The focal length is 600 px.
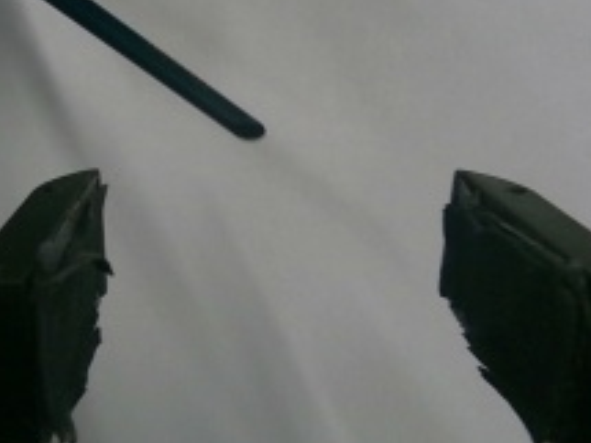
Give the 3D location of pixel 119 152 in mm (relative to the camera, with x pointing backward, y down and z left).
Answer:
(-200, -24, 61)

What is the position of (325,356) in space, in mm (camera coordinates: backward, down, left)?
(-182, 40, -8)

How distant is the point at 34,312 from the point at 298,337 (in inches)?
4.78

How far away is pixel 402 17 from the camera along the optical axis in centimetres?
22.7

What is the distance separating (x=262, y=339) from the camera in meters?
0.18

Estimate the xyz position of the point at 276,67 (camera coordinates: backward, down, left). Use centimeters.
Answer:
(-21.6, -5.6, 0.7)

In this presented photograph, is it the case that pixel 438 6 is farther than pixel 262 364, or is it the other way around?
pixel 438 6

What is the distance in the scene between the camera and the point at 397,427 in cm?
17.7

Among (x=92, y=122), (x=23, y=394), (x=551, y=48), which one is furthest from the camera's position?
(x=551, y=48)

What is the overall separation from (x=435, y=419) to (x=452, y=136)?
3.63 inches

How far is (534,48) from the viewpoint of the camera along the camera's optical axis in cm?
22.6

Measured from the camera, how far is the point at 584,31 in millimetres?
230

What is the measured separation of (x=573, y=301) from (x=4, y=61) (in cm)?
20.6

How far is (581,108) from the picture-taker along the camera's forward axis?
21.8 cm

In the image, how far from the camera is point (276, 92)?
0.695 feet

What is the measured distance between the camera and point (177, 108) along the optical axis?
207 mm

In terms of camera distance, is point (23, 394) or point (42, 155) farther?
point (42, 155)

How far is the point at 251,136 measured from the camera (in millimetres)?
205

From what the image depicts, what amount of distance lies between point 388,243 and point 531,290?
0.374 feet

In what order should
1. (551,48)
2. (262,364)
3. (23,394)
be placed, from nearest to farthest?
(23,394), (262,364), (551,48)

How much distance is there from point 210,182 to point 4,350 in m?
0.13

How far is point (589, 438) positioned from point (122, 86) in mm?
179

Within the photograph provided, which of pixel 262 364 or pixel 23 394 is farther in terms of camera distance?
pixel 262 364
